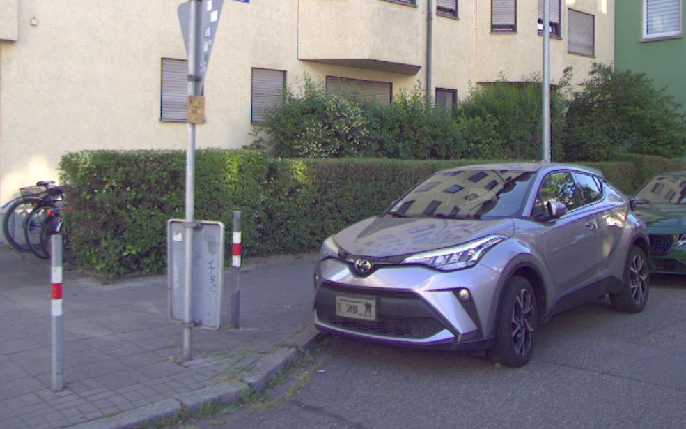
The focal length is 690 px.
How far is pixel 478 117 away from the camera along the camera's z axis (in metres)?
14.5

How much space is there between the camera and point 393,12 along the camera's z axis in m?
13.9

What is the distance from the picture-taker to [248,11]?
41.0 ft

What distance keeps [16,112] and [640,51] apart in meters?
19.2

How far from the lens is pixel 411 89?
13.1m

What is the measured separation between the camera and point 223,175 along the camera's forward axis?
8.49 meters

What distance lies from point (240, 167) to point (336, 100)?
3.63 metres

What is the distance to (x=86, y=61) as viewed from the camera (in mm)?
10416

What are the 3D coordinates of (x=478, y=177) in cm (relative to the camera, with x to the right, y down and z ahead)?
(144, -39, 743)

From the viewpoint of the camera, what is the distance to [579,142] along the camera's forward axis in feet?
58.0

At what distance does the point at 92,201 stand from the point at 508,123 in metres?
9.94

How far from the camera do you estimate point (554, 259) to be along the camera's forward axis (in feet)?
19.9

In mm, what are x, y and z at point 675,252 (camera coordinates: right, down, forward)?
(4103, 423, 8866)

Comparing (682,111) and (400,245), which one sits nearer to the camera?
(400,245)

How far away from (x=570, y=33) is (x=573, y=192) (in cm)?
1610

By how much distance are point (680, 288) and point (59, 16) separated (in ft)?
30.1

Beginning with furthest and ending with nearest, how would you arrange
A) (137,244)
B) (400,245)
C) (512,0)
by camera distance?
1. (512,0)
2. (137,244)
3. (400,245)

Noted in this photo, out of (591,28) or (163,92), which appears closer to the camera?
(163,92)

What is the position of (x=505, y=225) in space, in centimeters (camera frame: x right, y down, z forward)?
(129, 7, 562)

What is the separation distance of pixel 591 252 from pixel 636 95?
12545 millimetres

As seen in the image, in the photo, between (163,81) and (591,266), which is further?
(163,81)

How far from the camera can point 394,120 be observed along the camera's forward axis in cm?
1319

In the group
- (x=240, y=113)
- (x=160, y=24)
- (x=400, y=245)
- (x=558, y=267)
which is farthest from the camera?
(x=240, y=113)
